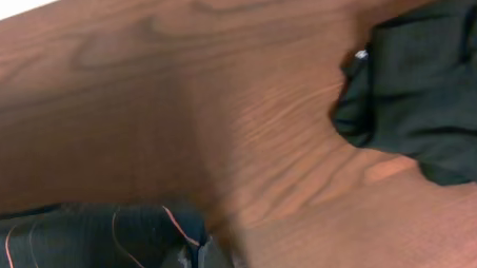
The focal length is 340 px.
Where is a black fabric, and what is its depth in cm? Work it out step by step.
Pixel: (435, 103)
Opposite edges: (432, 3), (432, 180)
Size in the image = 180 - 3 = 177 px
Actual size: about 19.1 cm
Depth = focal length * actual size / size in the image = 340 * 19.1 / 177 = 36.7 cm
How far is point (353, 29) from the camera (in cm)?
42.4
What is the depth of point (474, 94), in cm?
34.2
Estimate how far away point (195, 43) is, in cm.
42.5
